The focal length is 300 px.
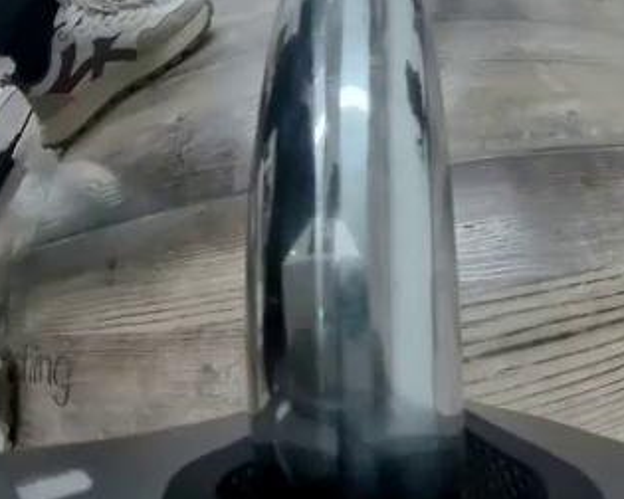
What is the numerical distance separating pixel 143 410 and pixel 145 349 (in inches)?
1.59

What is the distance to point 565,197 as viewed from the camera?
0.14m

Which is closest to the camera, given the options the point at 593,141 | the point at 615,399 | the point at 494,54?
the point at 615,399

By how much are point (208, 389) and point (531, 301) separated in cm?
19.3

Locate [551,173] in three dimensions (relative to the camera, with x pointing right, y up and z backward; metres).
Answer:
(0.156, 0.053, -0.152)

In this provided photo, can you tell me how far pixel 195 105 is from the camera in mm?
293

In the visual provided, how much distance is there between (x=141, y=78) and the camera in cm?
34.3

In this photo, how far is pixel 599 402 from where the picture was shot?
9.6 centimetres

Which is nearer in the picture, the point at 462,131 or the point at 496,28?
the point at 462,131

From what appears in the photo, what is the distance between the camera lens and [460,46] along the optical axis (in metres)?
0.23

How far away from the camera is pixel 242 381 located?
0.17 meters

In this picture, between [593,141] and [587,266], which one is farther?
[593,141]

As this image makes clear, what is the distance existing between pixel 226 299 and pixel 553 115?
274 mm

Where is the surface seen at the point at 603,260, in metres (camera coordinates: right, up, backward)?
(0.168, -0.006, -0.121)

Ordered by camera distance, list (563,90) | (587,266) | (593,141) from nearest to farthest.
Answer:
(587,266)
(593,141)
(563,90)

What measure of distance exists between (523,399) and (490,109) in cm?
20.3

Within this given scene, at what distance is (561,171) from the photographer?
0.493ft

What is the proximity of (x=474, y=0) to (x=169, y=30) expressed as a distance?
14.37 inches

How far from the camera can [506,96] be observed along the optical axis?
0.619 feet

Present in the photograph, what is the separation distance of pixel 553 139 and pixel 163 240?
0.30m

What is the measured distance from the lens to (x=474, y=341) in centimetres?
13.3

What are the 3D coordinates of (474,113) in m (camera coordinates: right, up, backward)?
(0.118, 0.105, -0.190)

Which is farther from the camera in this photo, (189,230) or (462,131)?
(189,230)
